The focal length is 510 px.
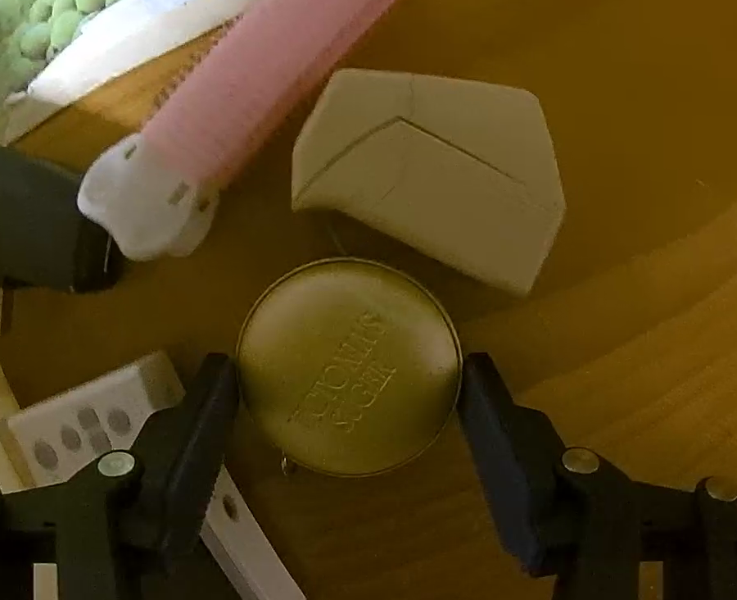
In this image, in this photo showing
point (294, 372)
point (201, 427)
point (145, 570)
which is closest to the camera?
point (145, 570)

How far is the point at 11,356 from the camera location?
0.423 ft

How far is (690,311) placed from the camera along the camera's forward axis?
128mm

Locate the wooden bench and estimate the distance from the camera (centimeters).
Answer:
[712,147], 12.3 centimeters

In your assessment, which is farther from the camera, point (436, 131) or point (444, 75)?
point (444, 75)

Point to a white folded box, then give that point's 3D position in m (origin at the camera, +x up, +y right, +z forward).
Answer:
(425, 188), at (0.022, 0.012, 0.101)

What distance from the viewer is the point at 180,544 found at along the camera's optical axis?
73 millimetres

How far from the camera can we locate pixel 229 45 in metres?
0.098

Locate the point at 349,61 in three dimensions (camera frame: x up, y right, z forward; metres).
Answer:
(0.062, -0.005, 0.121)

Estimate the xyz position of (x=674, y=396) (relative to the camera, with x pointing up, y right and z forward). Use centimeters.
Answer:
(-3.2, 9.2, 13.1)

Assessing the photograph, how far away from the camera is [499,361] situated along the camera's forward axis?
129mm

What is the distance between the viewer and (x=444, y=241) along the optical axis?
10.2cm

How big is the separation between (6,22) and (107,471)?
15.0cm

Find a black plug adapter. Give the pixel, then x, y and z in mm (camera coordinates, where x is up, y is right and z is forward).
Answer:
[15, 221], at (17, -88, 102)

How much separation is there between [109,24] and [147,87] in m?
0.024

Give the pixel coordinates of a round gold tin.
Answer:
(350, 369)

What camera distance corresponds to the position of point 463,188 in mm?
101

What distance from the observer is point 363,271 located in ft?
0.360

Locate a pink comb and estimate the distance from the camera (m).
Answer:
[278,57], 0.099 m

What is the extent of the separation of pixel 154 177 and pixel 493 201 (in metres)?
0.072

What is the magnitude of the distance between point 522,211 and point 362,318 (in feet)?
0.136

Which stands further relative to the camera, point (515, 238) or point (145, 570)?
point (515, 238)
